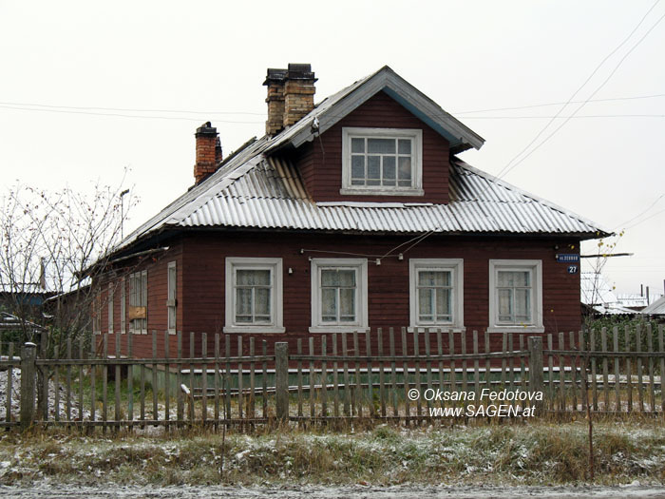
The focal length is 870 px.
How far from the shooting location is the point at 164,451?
9.47 meters

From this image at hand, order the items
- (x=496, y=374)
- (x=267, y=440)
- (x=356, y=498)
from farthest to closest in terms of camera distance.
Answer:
(x=496, y=374) > (x=267, y=440) > (x=356, y=498)

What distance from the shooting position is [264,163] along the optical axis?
18156 millimetres

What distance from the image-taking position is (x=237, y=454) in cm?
942

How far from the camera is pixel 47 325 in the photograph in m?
15.8

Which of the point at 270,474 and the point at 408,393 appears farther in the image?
the point at 408,393

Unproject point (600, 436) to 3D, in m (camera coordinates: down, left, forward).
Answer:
(2.16, -3.09, 10.08)

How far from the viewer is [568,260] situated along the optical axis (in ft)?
57.9

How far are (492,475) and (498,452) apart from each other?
18.7 inches

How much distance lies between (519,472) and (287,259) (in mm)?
8066

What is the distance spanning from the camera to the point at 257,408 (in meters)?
12.4

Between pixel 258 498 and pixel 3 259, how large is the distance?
8.71m

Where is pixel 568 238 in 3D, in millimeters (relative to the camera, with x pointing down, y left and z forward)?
(-229, -4748, 17594)

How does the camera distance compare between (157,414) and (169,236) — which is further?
(169,236)

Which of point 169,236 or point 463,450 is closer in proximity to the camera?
point 463,450

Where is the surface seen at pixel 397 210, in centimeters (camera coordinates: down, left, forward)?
(-77, -129, 1733)

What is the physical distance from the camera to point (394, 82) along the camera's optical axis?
1741cm

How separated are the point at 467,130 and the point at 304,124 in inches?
132

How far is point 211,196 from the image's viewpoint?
54.1 feet

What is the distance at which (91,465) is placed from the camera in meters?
9.22

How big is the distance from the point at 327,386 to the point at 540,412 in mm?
2783

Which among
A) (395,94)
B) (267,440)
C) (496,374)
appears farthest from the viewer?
(395,94)

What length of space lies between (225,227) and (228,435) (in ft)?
19.8
